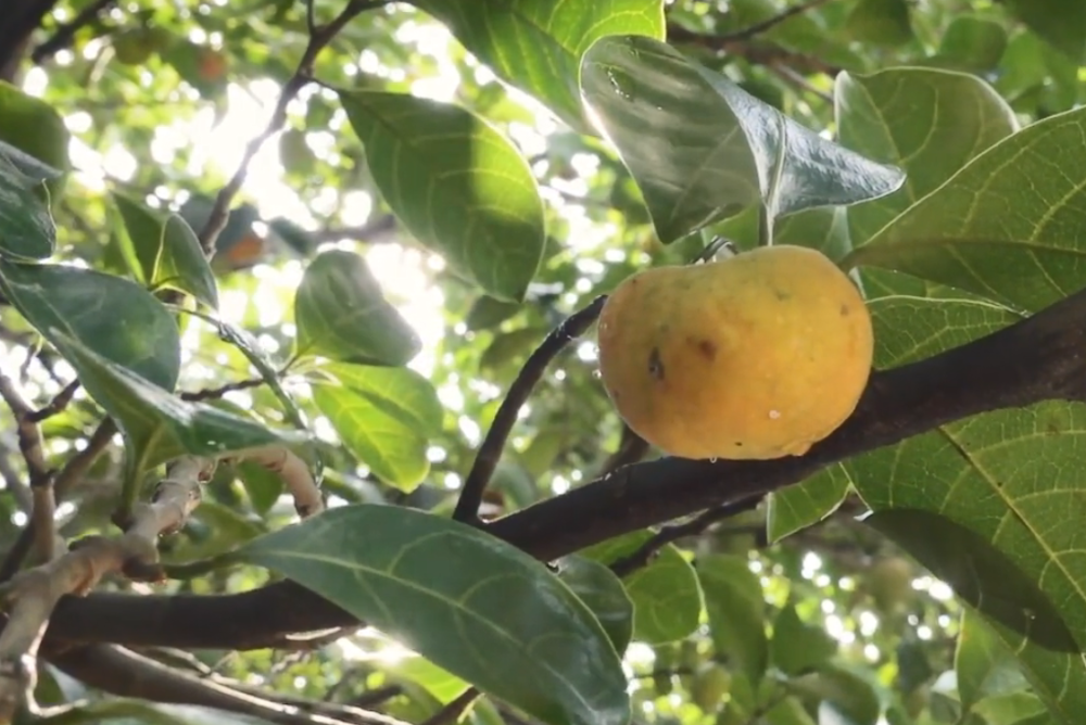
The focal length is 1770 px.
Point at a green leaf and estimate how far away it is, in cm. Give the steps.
Position in the image: (714, 143)
Edges: (581, 83), (881, 195)
Apparent span = √((881 - 581)² + (195 - 83)²) = 320 px
True span ≈ 8.8 cm
Distance = focal length · true span / apparent span = 1770 · 8.8 / 320 = 48.7 cm
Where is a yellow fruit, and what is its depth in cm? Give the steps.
Position in the image: (737, 354)
Edges: (601, 367), (872, 341)
Apparent span = √((872 - 601)² + (367 - 341)²) = 272 px
True span ≈ 7.0 cm
Distance = focal length · true span / apparent span = 1770 · 7.0 / 272 = 45.6 cm
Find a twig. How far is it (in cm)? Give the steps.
Position in the image: (514, 407)
Edges: (453, 516), (601, 296)
Apparent span = √((601 - 453)² + (516 - 296)²) = 265 px
True span ≈ 7.9 cm
Distance = focal length · true span / apparent span = 1770 · 7.9 / 265 = 52.8 cm
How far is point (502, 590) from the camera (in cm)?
47.1
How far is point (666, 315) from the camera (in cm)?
45.9
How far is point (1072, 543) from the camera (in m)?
0.533
